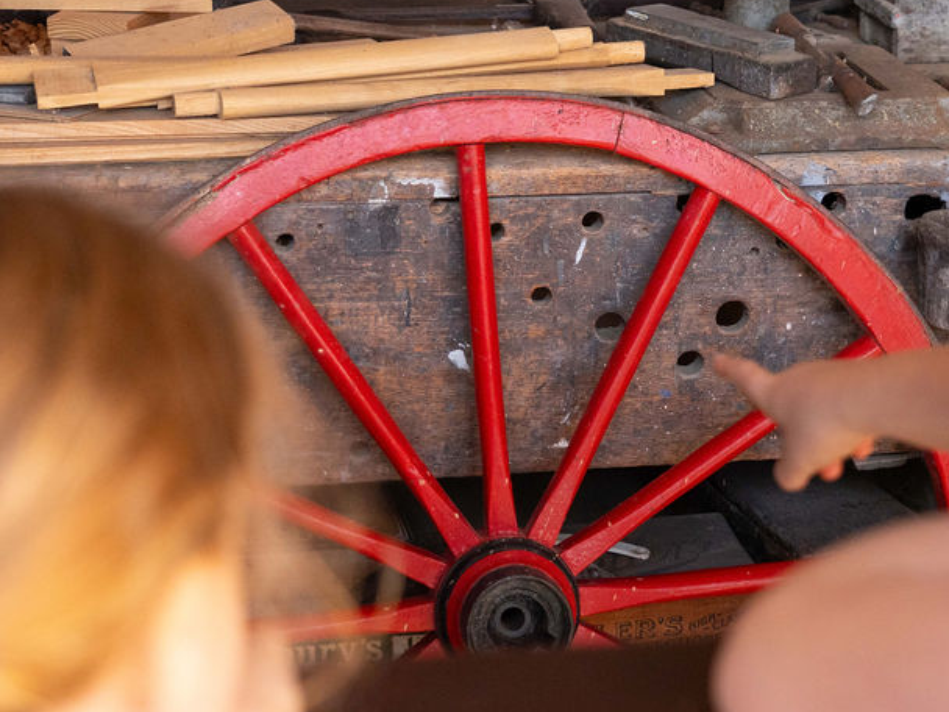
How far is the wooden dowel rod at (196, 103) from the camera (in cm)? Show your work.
Opposite edges: (172, 105), (220, 103)
True size ≈ 6.2 cm
Size in pixels = sqrt((220 - 172)^2 + (105 - 103)^2) = 48 px
Focal length ≈ 1550 px
Depth = focal length * true size / size in pixels = 1550 * 6.2 / 48 = 200.2 cm
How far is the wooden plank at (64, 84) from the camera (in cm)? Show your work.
Opposite edges: (33, 86), (97, 86)
True size ≈ 8.2 cm
Size in pixels = 97 - 33 = 64 px
Depth = focal length * true size / size in pixels = 1550 * 8.2 / 64 = 198.6 cm
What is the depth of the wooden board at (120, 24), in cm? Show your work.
Opposite edges: (45, 22), (179, 16)
True size ≈ 20.3 cm
Size in pixels = sqrt((179 - 45)^2 + (22 - 16)^2) = 134 px
Depth = focal length * true size / size in pixels = 1550 * 20.3 / 134 = 234.8 cm
